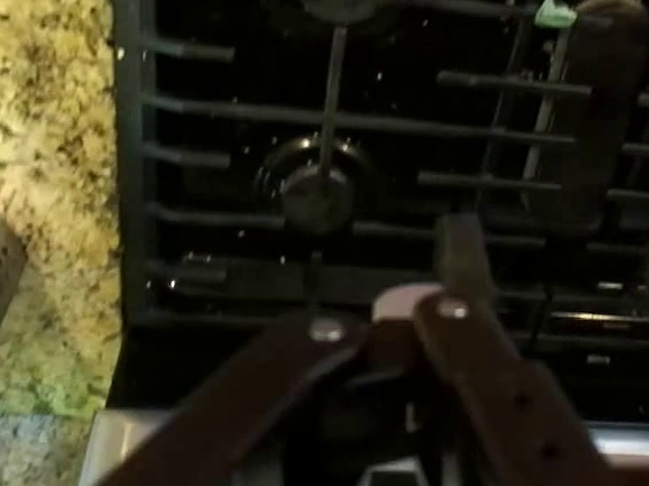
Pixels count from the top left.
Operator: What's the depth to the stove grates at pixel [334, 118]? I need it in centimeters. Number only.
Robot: 65.1
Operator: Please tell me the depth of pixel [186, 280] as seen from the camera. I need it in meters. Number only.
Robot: 0.754
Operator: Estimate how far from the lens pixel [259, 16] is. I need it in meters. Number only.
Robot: 0.610
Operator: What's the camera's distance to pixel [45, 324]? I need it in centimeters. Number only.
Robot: 80.8
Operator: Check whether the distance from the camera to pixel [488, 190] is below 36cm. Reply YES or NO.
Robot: NO
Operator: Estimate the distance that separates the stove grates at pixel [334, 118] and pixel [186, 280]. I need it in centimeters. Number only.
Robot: 20.8
